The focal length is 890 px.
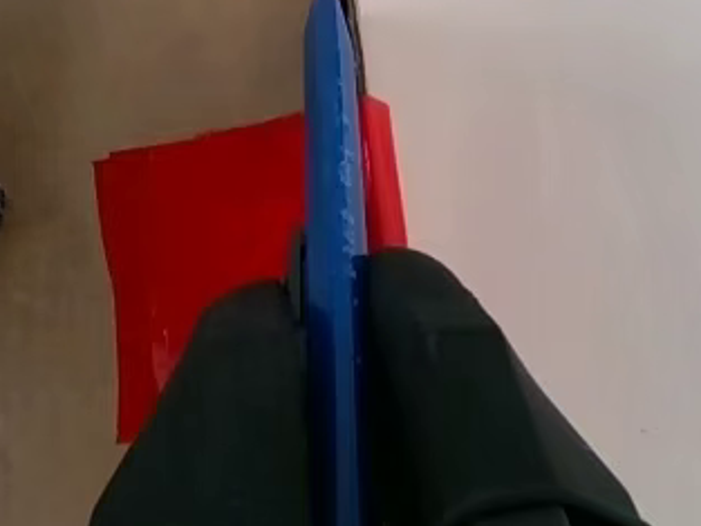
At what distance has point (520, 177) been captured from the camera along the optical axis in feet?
0.579

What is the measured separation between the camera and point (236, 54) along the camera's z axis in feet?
0.414

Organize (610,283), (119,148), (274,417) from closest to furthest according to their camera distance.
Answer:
1. (274,417)
2. (119,148)
3. (610,283)

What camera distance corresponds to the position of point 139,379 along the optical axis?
0.379 ft

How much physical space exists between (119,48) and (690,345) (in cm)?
11.6

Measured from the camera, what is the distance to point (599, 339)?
0.555 ft

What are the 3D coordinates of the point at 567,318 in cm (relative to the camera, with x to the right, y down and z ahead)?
(4.1, 1.0, 17.0)

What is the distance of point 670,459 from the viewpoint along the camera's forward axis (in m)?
0.164

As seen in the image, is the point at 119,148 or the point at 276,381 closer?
the point at 276,381

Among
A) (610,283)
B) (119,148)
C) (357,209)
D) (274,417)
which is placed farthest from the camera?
(610,283)

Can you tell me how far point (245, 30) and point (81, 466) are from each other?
65mm

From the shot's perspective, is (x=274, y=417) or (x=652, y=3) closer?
(x=274, y=417)

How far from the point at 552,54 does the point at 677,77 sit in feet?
0.085

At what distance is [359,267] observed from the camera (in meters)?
0.085

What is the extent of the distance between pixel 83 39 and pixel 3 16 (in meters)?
0.016

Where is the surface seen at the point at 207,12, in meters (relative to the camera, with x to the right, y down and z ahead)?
(-0.021, -0.037, 0.129)

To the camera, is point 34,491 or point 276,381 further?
point 34,491

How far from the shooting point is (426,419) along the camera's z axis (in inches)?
2.54

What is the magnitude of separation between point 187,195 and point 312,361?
0.053 metres

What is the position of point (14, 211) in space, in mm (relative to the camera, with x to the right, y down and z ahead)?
(-49, -8, 125)

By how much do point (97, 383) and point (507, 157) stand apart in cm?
9.7

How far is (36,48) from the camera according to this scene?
13.2 cm

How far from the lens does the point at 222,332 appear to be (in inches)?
2.97
